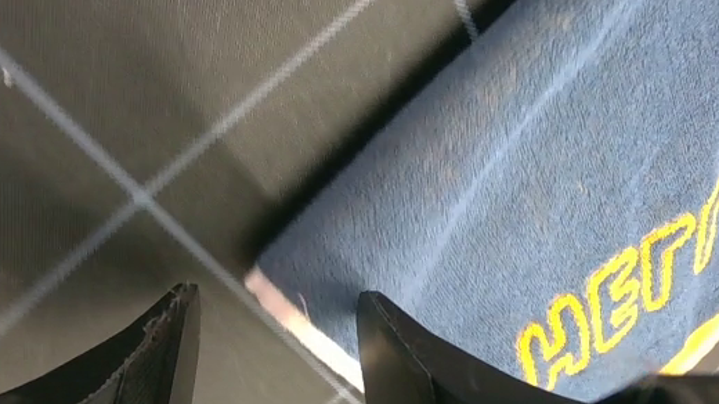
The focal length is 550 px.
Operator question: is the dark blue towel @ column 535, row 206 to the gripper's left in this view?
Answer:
no
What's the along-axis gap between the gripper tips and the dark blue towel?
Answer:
The dark blue towel is 4.4 centimetres ahead.
